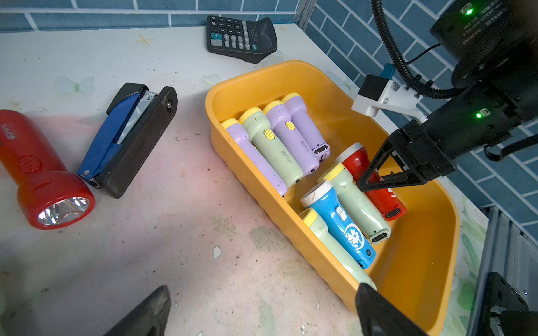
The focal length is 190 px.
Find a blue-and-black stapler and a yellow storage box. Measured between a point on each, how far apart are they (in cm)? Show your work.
Blue-and-black stapler: pixel (128, 137), depth ~ 21.3 cm
Yellow storage box: pixel (290, 72), depth ~ 32.6 cm
Offset in the image plane ~ 23.8 cm
Depth offset = 32.6 - 21.3 = 11.3 cm
Straight-line distance = sqrt(offset in the image plane**2 + depth offset**2) = sqrt(23.8**2 + 11.3**2) = 26.3 cm
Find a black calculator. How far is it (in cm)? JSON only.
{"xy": [241, 38], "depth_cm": 40.2}
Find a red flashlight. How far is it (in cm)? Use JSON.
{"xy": [385, 198], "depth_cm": 28.6}
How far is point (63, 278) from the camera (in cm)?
17.1
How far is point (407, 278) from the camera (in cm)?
25.1
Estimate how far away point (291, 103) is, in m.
0.314
